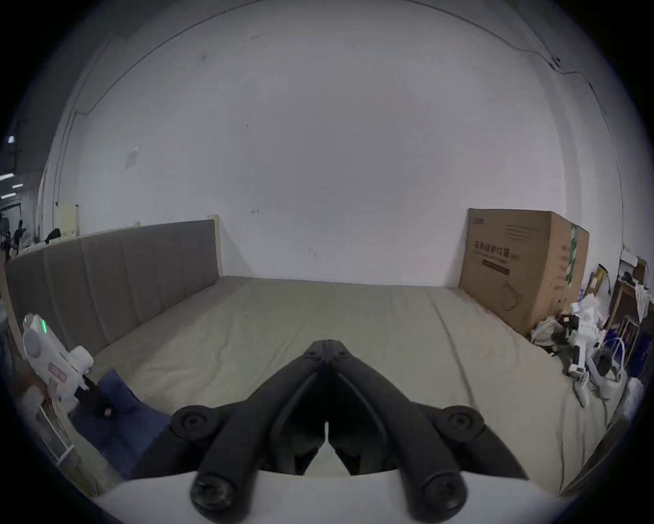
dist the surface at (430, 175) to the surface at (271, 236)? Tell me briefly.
roughly 37.5 in
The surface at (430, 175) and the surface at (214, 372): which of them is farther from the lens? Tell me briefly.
That's the surface at (430, 175).
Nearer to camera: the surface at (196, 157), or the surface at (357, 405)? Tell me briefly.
The nearer one is the surface at (357, 405).
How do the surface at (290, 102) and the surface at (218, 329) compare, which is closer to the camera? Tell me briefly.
That's the surface at (218, 329).
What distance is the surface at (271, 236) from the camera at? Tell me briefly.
Maybe 41.2 in.
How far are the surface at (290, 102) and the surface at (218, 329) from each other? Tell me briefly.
Straight line: 46.6 in.
